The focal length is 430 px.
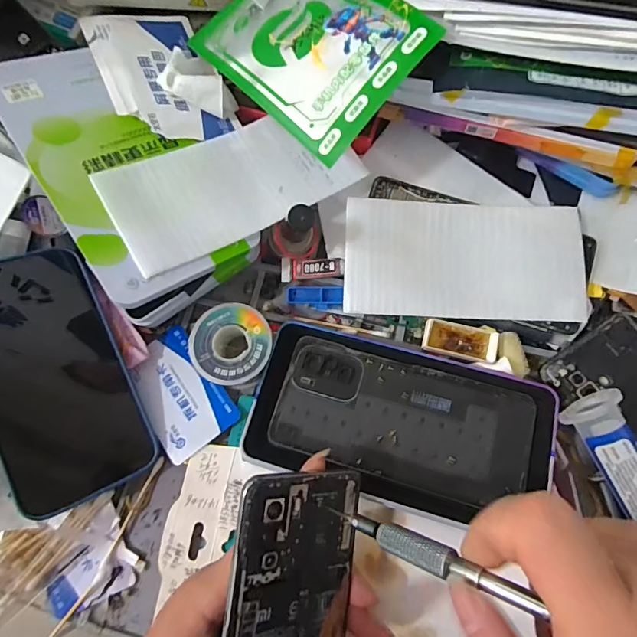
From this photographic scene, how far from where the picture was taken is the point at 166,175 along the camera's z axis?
0.941 ft

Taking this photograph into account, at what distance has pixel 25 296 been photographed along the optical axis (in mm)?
298

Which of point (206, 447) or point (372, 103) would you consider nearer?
point (372, 103)

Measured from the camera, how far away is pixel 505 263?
11.67 inches

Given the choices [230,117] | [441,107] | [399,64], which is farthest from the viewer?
[230,117]

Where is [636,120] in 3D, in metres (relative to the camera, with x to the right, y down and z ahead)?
(0.188, -0.117, 0.254)

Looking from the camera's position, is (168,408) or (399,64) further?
(168,408)

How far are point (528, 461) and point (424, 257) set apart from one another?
0.479 ft

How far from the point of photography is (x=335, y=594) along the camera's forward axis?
0.761 feet

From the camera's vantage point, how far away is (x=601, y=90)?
0.25 metres

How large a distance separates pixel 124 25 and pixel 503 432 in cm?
39.9

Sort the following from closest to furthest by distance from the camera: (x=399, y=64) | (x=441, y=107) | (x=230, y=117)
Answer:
(x=399, y=64), (x=441, y=107), (x=230, y=117)

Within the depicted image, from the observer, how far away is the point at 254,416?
0.28 metres

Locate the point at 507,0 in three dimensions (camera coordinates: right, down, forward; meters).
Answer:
(0.107, -0.179, 0.242)

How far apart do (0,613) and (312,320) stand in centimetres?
26.5

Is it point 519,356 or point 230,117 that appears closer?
point 519,356

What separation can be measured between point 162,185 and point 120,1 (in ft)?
0.56

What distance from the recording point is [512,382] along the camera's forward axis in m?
0.28

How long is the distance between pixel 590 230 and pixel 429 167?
0.13 m

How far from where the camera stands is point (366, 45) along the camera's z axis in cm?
25.6

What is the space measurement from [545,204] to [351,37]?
0.18 metres

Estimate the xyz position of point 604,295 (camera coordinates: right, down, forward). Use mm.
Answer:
(205, -16, 308)

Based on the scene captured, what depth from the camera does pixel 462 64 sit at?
0.881ft
